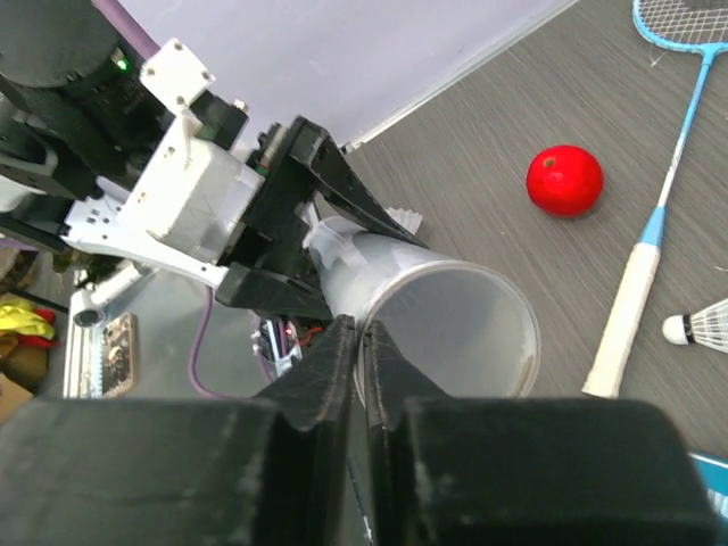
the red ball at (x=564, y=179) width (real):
0.08 m
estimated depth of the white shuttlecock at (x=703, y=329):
0.38 m
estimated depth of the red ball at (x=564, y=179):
0.46 m
